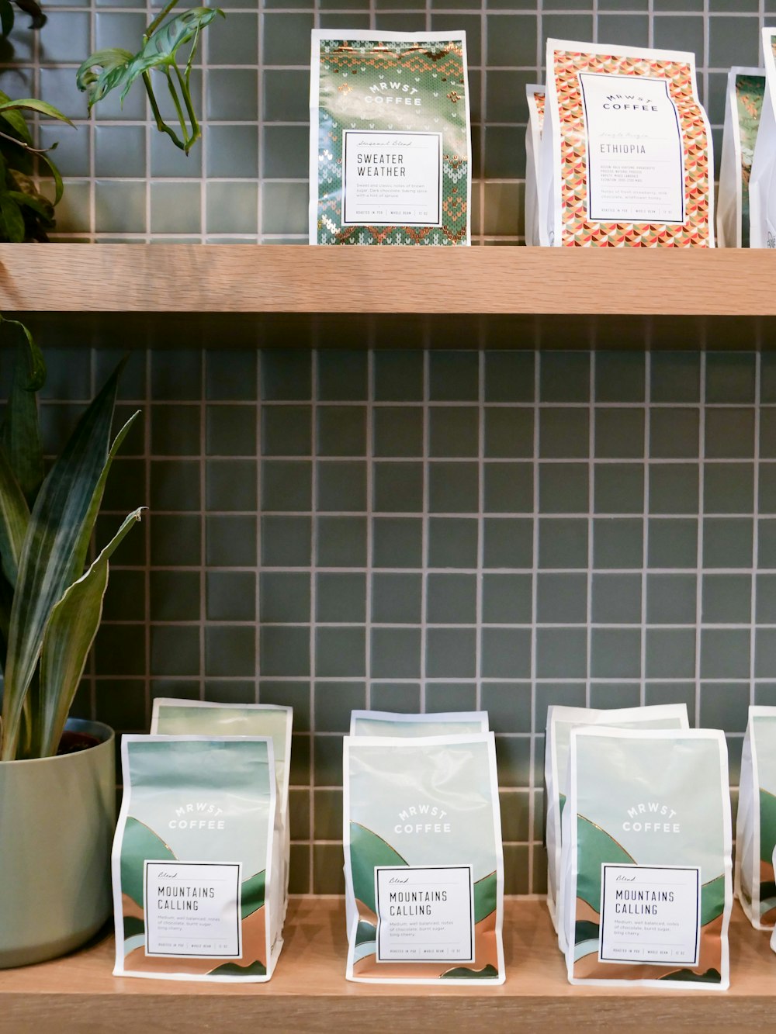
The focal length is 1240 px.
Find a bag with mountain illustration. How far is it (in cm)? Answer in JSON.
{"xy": [648, 859], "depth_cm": 121.2}
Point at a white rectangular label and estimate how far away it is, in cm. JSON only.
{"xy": [632, 150], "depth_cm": 121.2}
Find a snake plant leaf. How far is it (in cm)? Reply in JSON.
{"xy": [71, 645], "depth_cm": 121.0}
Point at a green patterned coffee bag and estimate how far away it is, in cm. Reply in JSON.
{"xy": [390, 139], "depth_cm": 122.3}
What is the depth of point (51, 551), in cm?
121.5
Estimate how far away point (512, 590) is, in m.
1.383
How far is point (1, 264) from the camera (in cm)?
110.5
